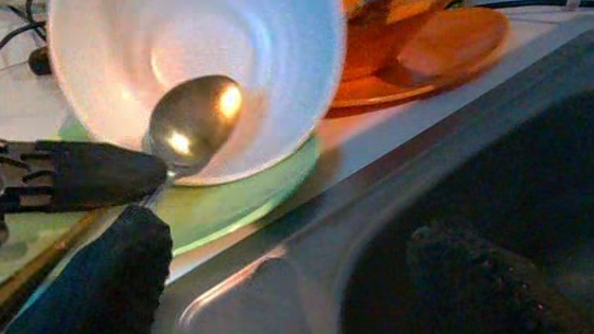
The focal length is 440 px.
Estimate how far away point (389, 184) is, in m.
0.234
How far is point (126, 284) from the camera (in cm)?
7.7
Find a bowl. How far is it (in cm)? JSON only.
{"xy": [240, 31], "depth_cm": 27.4}
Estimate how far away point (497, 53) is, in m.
0.331
